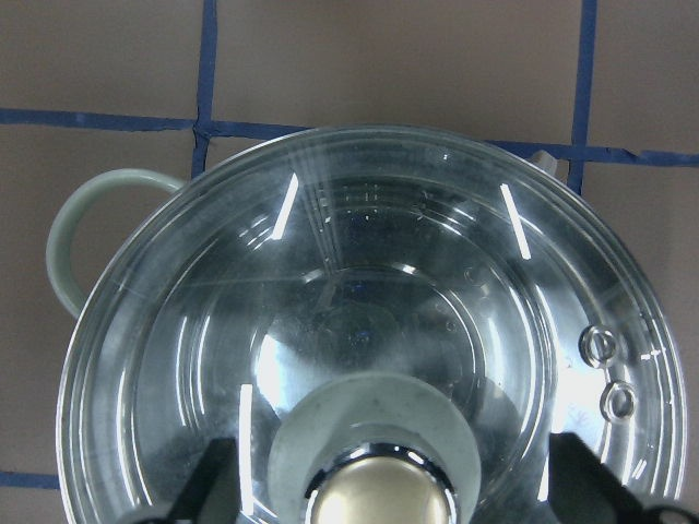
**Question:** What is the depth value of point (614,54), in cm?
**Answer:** Approximately 32.1 centimeters

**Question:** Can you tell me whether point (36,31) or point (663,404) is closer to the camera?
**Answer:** Point (663,404)

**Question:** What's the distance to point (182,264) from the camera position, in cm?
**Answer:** Approximately 19.5 centimeters

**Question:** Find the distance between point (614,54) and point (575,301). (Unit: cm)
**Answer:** Approximately 20.6 centimeters

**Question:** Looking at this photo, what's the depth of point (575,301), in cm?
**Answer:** Approximately 20.1 centimeters

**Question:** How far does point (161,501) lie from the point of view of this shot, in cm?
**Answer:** Approximately 20.6 centimeters

